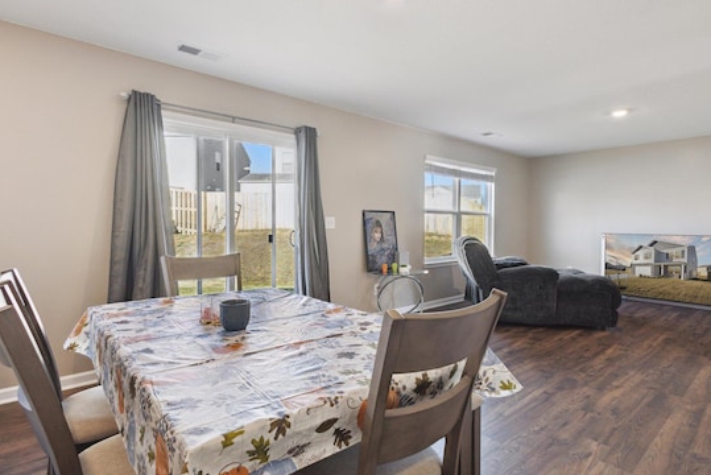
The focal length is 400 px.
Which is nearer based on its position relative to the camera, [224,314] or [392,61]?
[224,314]

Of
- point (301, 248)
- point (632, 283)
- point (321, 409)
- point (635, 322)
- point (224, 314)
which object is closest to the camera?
point (321, 409)

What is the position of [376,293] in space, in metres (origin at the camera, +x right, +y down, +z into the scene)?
(0.25, 0.63, 4.50)

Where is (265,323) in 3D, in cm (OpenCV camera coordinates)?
(-34, 33, 156)

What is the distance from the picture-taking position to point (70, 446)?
3.23 feet

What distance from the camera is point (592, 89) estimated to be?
3.41 m

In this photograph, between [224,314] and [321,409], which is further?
[224,314]

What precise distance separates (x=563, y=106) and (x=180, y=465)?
4.40 m

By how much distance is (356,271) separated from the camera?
4.37 metres

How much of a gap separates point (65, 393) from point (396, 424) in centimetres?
277

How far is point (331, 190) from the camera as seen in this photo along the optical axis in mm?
4116

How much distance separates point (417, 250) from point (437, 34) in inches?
117

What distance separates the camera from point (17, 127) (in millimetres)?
2583

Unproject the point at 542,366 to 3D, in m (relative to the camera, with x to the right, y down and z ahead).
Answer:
(1.52, 1.04, 3.16)

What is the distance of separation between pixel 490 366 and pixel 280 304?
1.03m

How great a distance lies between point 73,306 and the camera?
2803 mm

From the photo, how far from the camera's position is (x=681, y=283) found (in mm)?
5160

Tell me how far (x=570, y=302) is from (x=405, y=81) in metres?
2.90

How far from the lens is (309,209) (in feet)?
12.4

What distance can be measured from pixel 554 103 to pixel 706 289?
3.46 m

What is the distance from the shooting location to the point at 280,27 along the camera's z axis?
97.8 inches

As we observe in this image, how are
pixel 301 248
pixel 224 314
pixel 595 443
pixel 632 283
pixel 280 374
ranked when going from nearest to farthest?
pixel 280 374
pixel 224 314
pixel 595 443
pixel 301 248
pixel 632 283
